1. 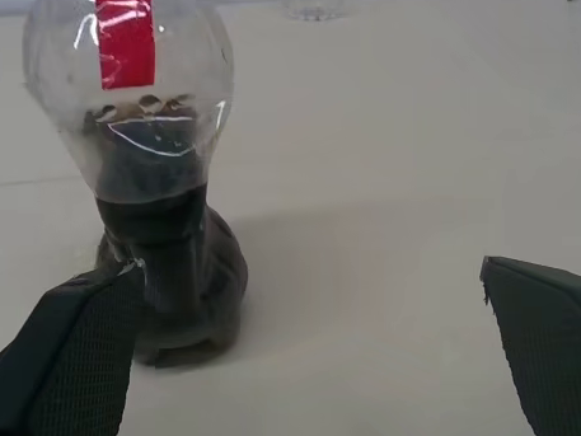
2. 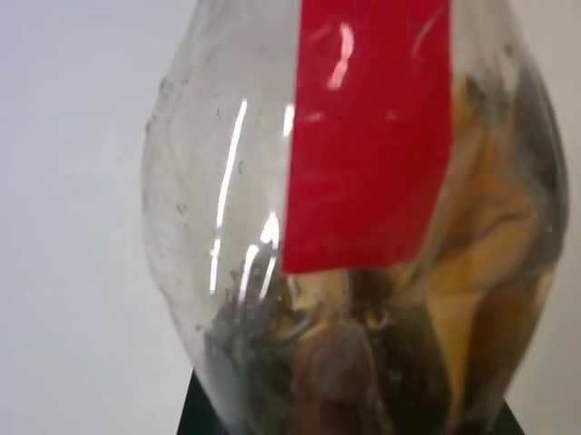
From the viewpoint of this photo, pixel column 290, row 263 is 145 mm away.
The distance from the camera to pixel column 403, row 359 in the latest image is 70 mm.
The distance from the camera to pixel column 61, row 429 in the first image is 63 mm.
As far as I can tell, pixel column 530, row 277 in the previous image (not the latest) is 86 mm from the camera.
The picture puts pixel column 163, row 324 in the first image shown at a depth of 159 mm.
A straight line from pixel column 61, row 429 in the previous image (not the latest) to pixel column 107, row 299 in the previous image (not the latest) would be 22 mm long.
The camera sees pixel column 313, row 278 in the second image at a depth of 119 mm.
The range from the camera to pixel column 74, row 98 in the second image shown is 264 mm.
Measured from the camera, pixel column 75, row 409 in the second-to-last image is 67 mm away.
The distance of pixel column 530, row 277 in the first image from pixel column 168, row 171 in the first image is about 90 mm.
